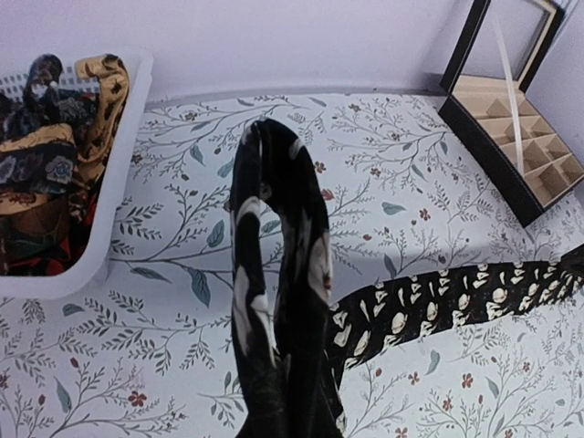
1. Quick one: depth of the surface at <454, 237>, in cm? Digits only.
34.8
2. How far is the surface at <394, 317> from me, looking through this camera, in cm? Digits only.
24.0
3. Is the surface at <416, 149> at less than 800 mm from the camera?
yes
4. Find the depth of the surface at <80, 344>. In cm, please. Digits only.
21.0
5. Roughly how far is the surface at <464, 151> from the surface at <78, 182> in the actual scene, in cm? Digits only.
52.7
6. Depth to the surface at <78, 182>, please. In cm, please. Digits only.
22.3
